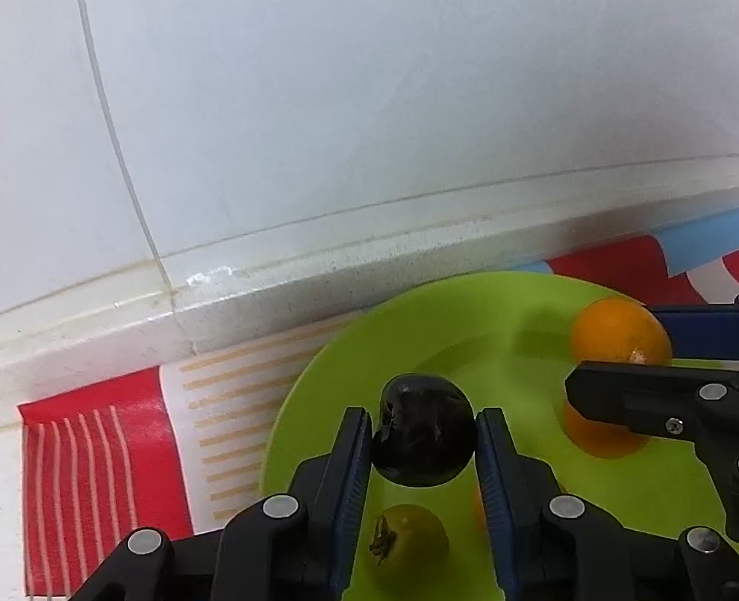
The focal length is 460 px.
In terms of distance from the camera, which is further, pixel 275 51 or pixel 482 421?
pixel 275 51

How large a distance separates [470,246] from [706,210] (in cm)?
20.1

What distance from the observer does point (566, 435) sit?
17.5 cm

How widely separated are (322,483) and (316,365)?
4.11 inches

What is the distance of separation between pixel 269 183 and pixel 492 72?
4.11 inches

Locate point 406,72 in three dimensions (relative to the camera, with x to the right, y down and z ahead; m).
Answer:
(0.013, -0.089, 0.163)

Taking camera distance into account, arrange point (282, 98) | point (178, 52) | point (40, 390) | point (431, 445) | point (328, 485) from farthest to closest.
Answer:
1. point (40, 390)
2. point (282, 98)
3. point (178, 52)
4. point (431, 445)
5. point (328, 485)

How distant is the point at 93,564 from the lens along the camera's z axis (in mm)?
143

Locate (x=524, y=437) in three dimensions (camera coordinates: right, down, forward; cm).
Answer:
(6.4, 5.8, 17.9)

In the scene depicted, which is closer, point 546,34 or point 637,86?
point 546,34

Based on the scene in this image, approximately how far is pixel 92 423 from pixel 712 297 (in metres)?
0.363

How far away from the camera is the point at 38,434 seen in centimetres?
17.5

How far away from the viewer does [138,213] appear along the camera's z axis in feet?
0.551

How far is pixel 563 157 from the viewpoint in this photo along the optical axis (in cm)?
21.7

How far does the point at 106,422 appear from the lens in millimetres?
184

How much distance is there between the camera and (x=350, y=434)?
10.7 cm

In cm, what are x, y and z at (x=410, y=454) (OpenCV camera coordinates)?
(1.0, 3.8, 10.9)

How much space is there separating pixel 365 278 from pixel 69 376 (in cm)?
15.6

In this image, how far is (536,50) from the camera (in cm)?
16.9

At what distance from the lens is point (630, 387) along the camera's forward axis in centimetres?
10.7

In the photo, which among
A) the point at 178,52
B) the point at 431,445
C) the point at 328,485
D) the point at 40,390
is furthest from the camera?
the point at 40,390

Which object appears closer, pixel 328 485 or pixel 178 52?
pixel 328 485

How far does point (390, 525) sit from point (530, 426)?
80mm
